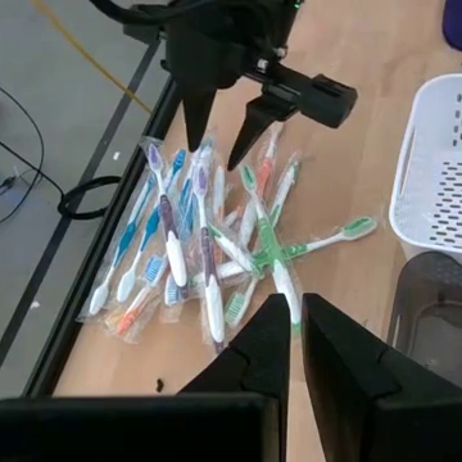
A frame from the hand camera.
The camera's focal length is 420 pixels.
Does aligning the hand with the toothbrush at (100, 294) involve moving right? Return JSON. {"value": false}
What distance along the pointing axis separates the jaws from the toothbrush at (100, 294) (cm)? A rough figure will do. Return JSON. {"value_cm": 28}
